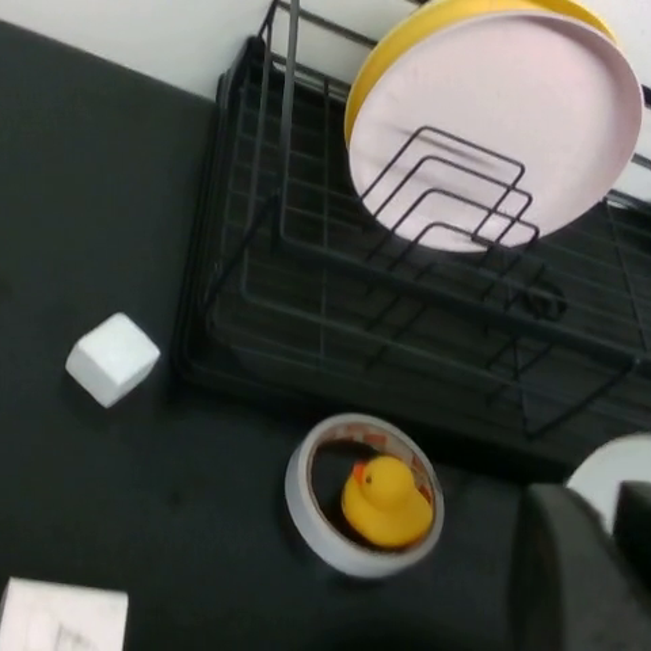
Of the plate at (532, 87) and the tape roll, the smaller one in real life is the tape roll.
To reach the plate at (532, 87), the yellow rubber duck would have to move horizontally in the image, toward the right.
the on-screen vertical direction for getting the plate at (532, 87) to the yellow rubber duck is down
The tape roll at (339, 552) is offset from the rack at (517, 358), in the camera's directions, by 14.4 centimetres to the left, 10.3 centimetres down and 15.7 centimetres back.
